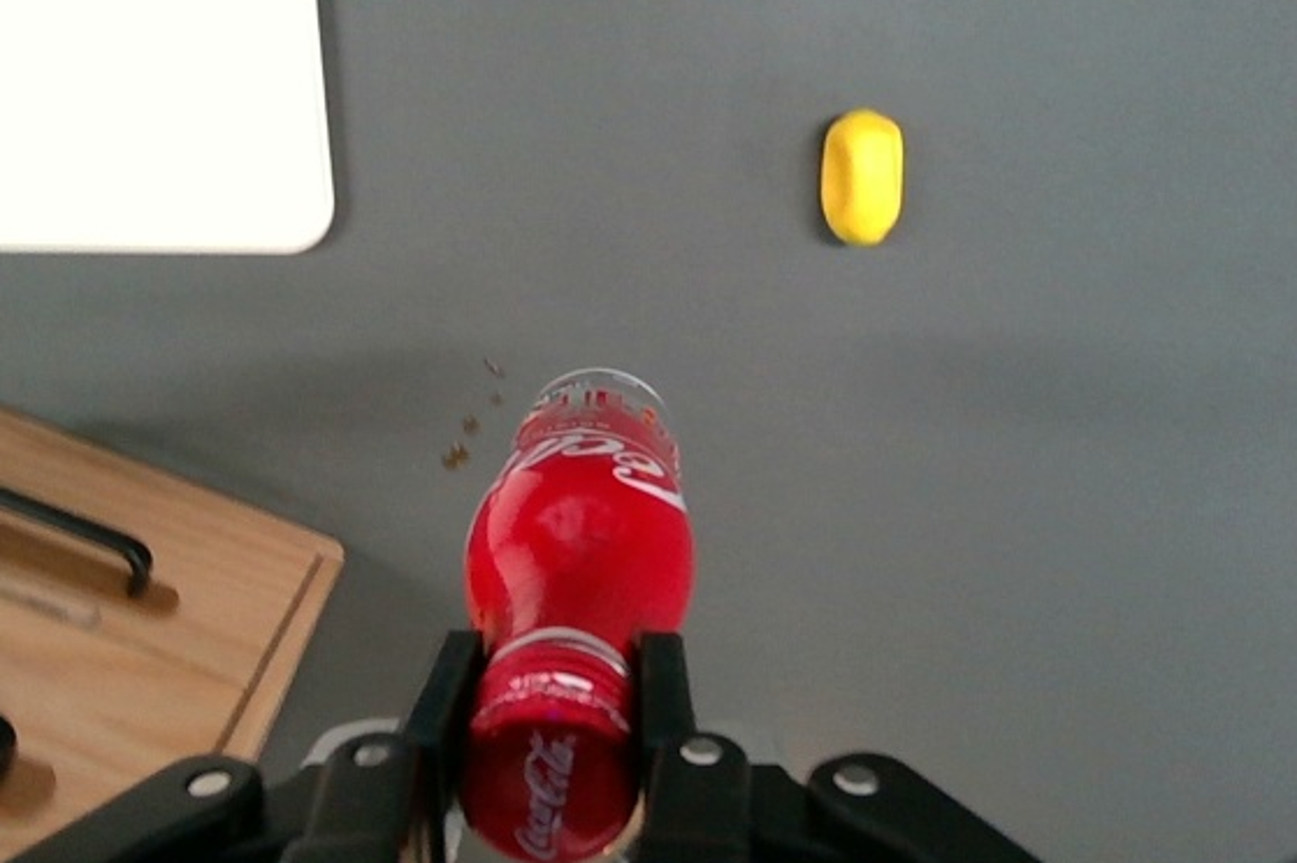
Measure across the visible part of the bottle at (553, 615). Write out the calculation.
True span ≈ 4.0 cm
Endpoints: (471, 614), (679, 619)
Apparent span = √((679 − 471)² + (619 − 614)²) = 208 px
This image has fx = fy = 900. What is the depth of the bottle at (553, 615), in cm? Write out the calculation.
Distance from the camera = focal length × true span ÷ apparent span = 900 × 4.0 ÷ 208 = 17.3 cm
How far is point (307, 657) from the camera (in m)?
0.684
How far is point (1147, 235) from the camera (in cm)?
59.7
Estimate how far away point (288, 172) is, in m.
0.557
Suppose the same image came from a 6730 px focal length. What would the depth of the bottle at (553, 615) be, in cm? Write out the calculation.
Distance from the camera = focal length × true span ÷ apparent span = 6730 × 4.0 ÷ 208 = 129.4 cm
